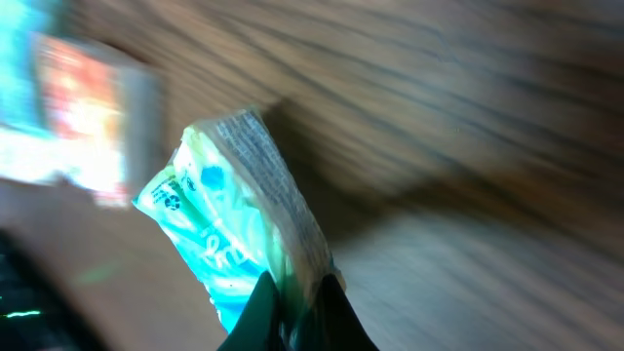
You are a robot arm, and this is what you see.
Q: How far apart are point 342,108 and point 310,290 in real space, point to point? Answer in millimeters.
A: Point 310,290 lies at a distance from point 342,108 of about 59 mm.
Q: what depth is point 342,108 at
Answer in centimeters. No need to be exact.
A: The depth of point 342,108 is 11 cm.
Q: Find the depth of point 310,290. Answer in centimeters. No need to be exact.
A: Point 310,290 appears at a camera distance of 8 cm.
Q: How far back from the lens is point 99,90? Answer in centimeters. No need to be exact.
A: The range from the camera to point 99,90 is 14 cm.
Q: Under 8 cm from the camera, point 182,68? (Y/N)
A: N
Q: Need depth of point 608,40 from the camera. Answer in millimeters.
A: The z-distance from the camera to point 608,40 is 68 mm.
